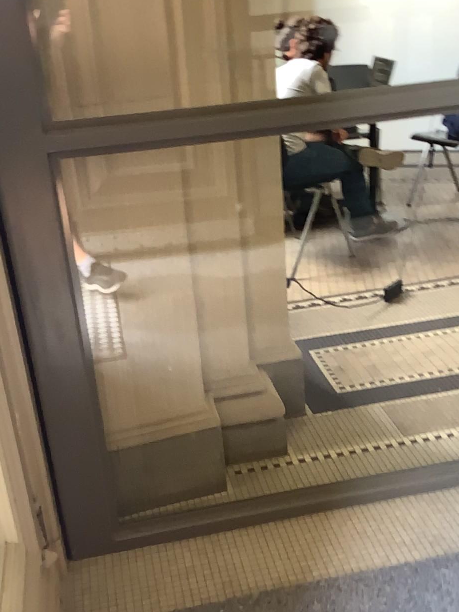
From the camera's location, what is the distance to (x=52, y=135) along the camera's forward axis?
5.86 feet

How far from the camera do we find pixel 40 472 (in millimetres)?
1994

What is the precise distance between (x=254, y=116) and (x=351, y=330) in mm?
1730

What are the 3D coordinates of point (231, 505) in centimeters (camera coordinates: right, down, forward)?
(1, 60, 235)

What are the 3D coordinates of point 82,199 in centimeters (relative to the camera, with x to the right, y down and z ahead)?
(-38, -27, 204)

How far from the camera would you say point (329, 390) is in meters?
2.93

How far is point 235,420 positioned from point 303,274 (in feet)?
5.46

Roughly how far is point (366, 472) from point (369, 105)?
1137 mm

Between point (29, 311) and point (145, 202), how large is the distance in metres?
0.45

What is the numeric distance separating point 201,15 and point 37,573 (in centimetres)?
149

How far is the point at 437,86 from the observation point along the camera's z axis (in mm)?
1961

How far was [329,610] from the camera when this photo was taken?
1.95m

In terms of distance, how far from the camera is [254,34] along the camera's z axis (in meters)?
2.39

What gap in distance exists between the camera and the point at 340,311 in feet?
12.0

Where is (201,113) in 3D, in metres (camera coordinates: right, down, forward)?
(-0.06, -0.45, 1.89)

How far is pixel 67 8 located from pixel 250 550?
147cm

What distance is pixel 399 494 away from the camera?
7.73ft

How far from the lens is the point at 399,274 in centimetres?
403
